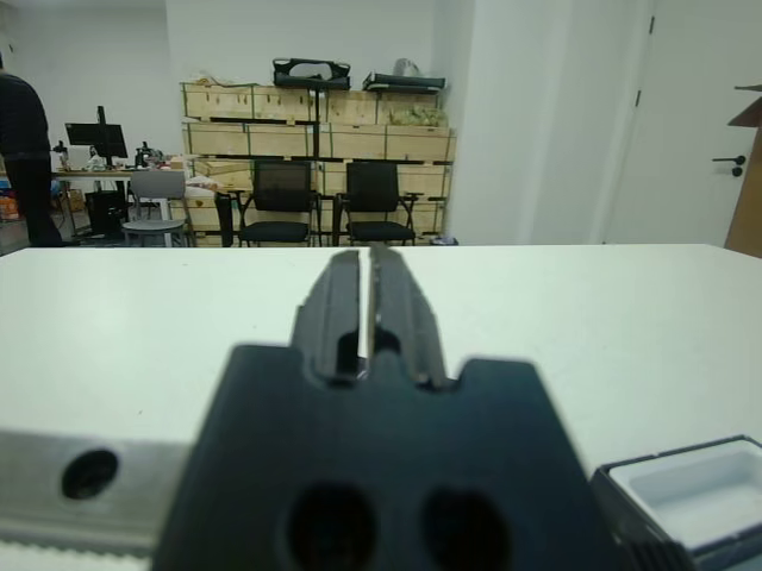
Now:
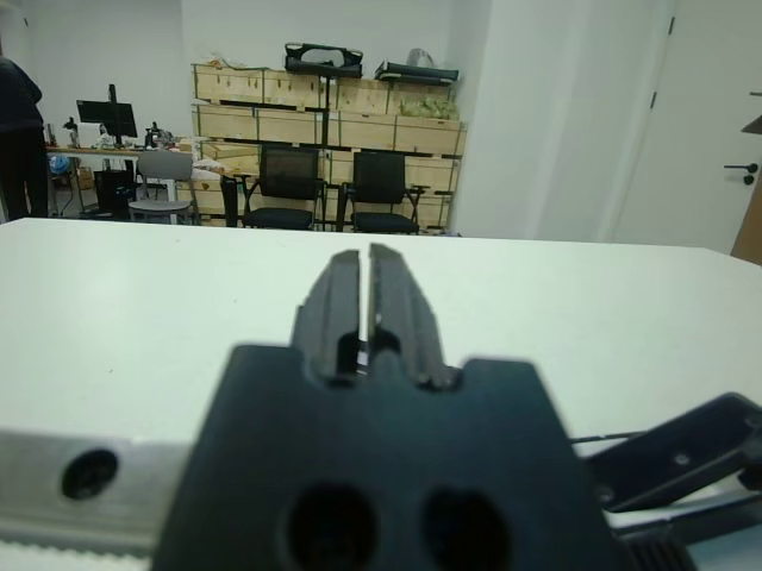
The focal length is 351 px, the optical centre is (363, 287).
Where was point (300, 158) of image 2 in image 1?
[293, 171]
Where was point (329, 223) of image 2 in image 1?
[325, 234]
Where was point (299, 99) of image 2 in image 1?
[289, 113]
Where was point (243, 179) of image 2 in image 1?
[237, 194]
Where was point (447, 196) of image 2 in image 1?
[440, 202]
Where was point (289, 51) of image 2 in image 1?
[277, 67]
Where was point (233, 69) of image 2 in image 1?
[222, 86]
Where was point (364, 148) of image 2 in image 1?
[356, 158]
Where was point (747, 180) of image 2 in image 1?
[735, 172]
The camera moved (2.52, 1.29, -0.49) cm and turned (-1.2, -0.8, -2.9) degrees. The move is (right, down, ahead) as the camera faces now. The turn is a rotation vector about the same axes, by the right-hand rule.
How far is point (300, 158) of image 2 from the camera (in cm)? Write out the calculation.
Same point in image 1: (293, 171)
Lens distortion: small
Without the rotation = (293, 171) rotated by (1.2, 0.8, 2.9) degrees = (304, 160)
Parallax in x = 304 - 300 = 4 px, too small to triangulate
Depth by eye ~ 245.3 cm
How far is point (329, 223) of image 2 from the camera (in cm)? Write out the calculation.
Same point in image 1: (325, 234)
Lens distortion: small
Without the rotation = (325, 234) rotated by (1.2, 0.8, 2.9) degrees = (333, 225)
Parallax in x = 333 - 329 = 4 px, too small to triangulate
Depth by eye ~ 267.2 cm
